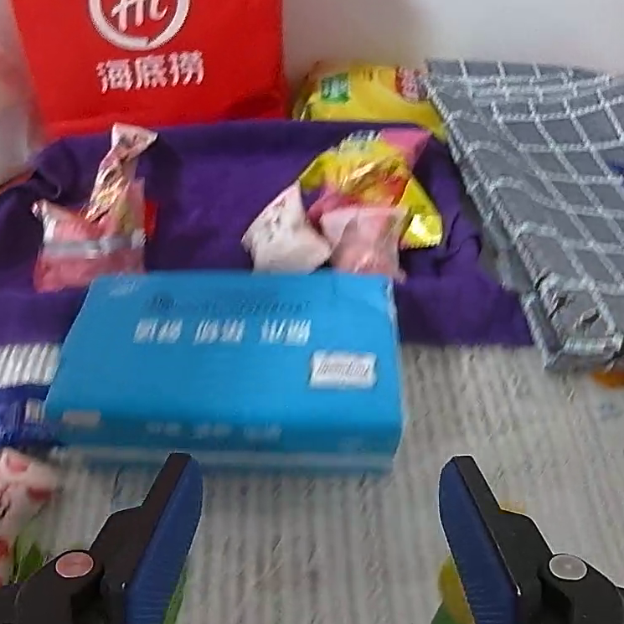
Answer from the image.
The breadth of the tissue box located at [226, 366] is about 9.2 cm.
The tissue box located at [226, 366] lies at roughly 20.9 cm from the camera.
